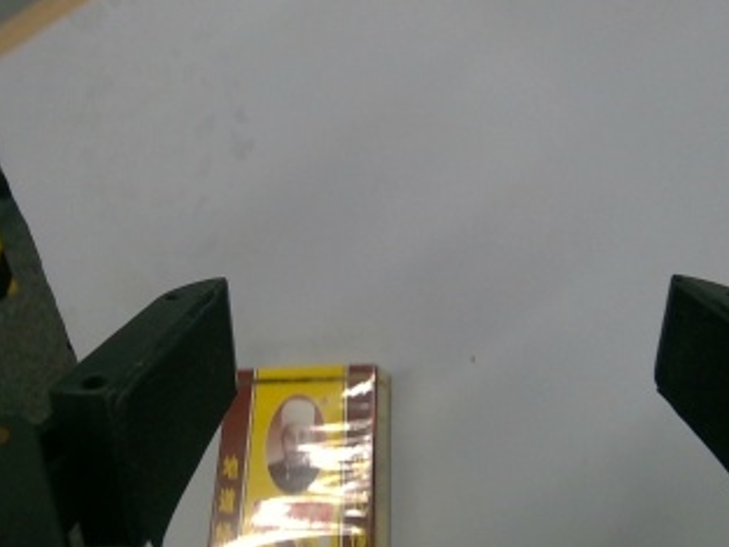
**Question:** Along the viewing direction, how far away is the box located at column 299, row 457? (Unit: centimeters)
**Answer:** about 17.9 centimeters

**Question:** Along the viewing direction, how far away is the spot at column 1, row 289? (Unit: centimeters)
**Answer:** about 113.2 centimeters

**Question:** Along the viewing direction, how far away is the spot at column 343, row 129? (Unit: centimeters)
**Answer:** about 25.5 centimeters

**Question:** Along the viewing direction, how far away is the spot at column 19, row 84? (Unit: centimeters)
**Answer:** about 33.0 centimeters

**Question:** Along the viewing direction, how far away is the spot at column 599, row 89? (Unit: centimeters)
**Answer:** about 22.6 centimeters

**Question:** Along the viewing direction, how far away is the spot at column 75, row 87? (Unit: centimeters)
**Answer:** about 31.6 centimeters

